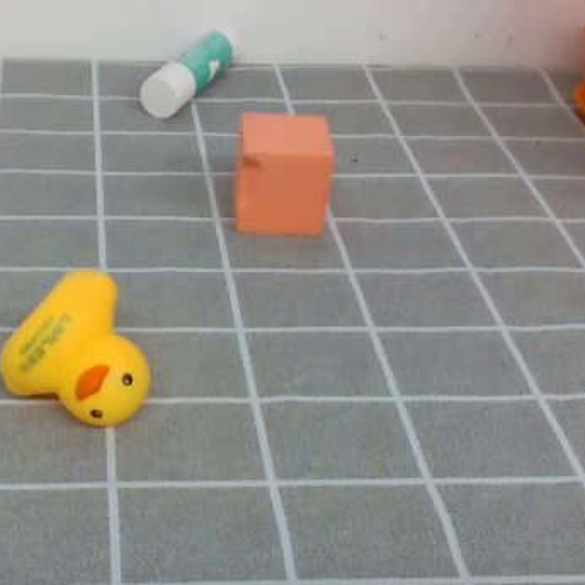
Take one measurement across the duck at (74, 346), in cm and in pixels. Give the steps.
Real size ≈ 4.4 cm
Opposite edges: (35, 311), (140, 405)
Apparent size = sqrt((140 - 35)^2 + (405 - 311)^2) = 141 px
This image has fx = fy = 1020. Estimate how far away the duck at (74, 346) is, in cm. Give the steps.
Depth = focal length * real size / apparent size = 1020 * 4.4 / 141 = 31.8 cm
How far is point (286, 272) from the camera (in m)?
0.41
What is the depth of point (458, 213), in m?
0.45
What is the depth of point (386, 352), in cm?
37.2
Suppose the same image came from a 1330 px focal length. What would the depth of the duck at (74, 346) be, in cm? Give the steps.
Depth = focal length * real size / apparent size = 1330 * 4.4 / 141 = 41.5 cm
